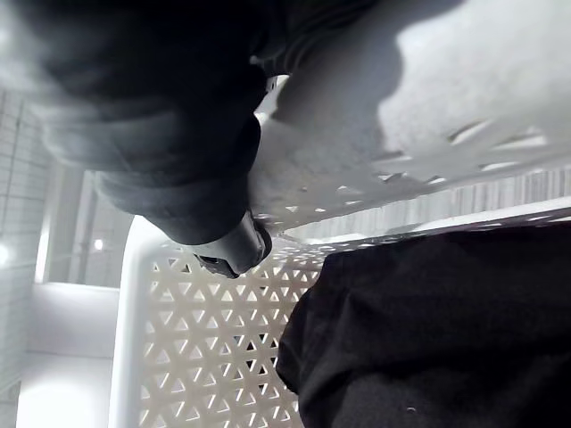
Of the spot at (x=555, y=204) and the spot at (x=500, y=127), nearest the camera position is the spot at (x=500, y=127).
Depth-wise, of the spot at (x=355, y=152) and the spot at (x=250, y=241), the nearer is the spot at (x=355, y=152).
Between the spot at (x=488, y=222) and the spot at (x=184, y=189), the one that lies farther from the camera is the spot at (x=488, y=222).
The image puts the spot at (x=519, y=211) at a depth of 0.094m.
